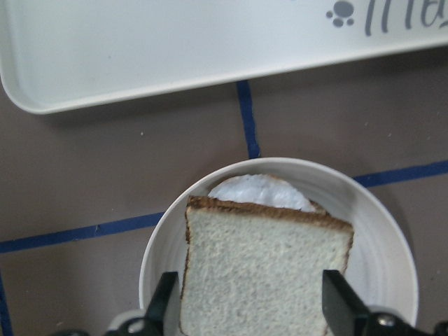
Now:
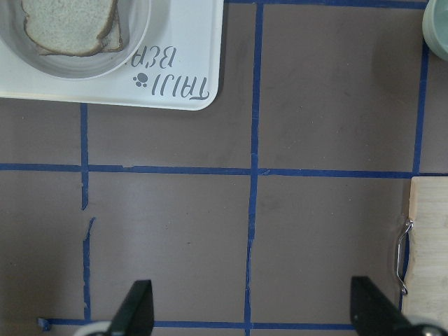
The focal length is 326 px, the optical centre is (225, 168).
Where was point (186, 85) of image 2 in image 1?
[429, 1]
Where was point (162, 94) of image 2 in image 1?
[385, 30]
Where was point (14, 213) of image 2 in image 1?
hidden
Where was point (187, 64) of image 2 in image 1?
out of view
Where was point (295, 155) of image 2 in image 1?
out of view
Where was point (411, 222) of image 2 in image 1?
out of view
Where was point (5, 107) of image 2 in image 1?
[108, 122]
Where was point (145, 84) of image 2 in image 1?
[350, 19]
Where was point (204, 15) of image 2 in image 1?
out of view
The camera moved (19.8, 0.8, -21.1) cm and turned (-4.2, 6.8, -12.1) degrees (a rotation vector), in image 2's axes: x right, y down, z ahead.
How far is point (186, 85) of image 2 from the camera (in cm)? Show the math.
Same point in image 1: (429, 1)
Lens distortion: small
Corrected for the turn = (429, 1) rotated by (4.2, -6.8, 12.1) degrees = (416, 25)
Parallax in x = 416 - 186 = 230 px
Pixels from centre = 416 - 225 = 191 px
Depth = (focal length * move right - pixels from centre * move ahead) / parallax = (326 * 19.8 - 191 * (-21.1)) / 230 = (6454.8 - (-4030.1)) / 230 = 10484.9 / 230 = 45.6 cm
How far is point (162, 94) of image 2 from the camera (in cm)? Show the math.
Same point in image 1: (385, 30)
Lens distortion: small
Corrected for the turn = (385, 30) rotated by (4.2, -6.8, 12.1) degrees = (370, 42)
Parallax in x = 370 - 162 = 208 px
Pixels from centre = 370 - 225 = 145 px
Depth = (focal length * move right - pixels from centre * move ahead) / parallax = (326 * 19.8 - 145 * (-21.1)) / 208 = (6454.8 - (-3059.5)) / 208 = 9514.3 / 208 = 45.7 cm
